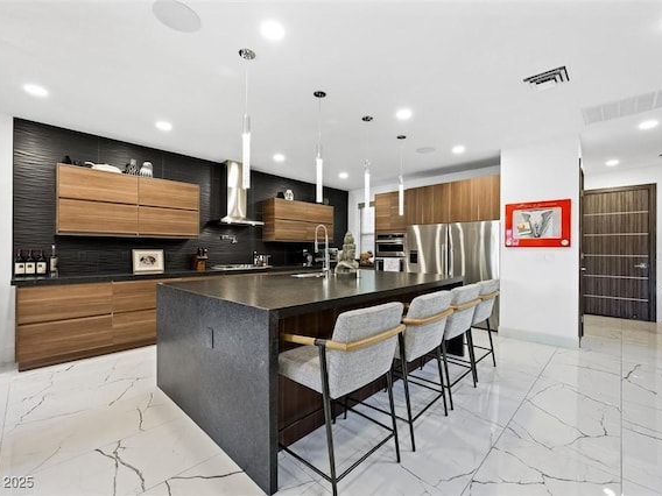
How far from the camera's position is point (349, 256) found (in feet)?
10.2

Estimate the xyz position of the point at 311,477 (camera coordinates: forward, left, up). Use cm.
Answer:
(163, 10, -118)

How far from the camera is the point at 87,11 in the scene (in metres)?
1.90

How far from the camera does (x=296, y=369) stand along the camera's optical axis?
1.60 metres

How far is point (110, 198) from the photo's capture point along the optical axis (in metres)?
3.75

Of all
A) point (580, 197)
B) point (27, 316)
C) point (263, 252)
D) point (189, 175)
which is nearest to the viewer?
point (27, 316)

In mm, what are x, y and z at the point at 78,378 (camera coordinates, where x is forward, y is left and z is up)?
(2898, 2247, -1171)

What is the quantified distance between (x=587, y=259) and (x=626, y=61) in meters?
4.34

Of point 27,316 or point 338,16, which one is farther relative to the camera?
point 27,316

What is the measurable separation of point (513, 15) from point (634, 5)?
644 mm

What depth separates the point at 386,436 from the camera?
6.49 feet

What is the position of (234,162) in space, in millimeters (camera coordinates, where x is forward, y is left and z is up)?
(4966, 1485, 1328)

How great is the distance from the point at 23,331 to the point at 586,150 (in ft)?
22.4

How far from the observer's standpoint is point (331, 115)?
327 centimetres

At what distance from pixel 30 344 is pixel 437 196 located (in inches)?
210

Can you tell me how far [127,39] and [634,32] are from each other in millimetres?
3270

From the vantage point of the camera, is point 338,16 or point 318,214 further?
point 318,214

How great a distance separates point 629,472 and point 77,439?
3.13 m

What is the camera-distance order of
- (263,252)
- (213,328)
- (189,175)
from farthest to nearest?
1. (263,252)
2. (189,175)
3. (213,328)

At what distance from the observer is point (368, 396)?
2.49 meters

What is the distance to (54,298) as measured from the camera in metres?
3.21

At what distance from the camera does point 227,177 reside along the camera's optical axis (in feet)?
16.3

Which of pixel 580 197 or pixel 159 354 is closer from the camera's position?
pixel 159 354
